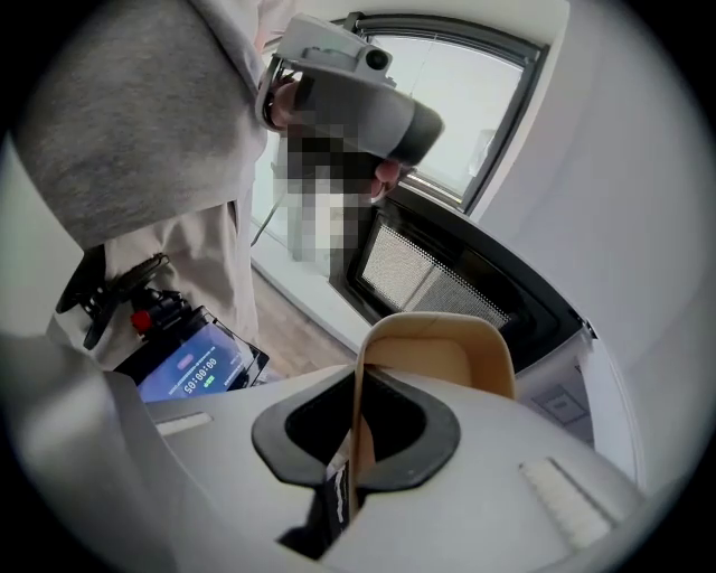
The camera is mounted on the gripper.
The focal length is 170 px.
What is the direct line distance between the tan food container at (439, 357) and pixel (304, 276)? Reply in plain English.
Straight-line distance, the tan food container at (439, 357) to pixel (304, 276): 46.2 inches.

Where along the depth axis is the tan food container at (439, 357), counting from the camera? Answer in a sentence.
Looking through the camera, the tan food container at (439, 357) is about 5.1 inches away.

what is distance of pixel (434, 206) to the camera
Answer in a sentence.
The distance between the lens and pixel (434, 206) is 6.9 inches.

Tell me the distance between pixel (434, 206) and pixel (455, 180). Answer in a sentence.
Pixel (434, 206) and pixel (455, 180) sit about 34.7 inches from each other.

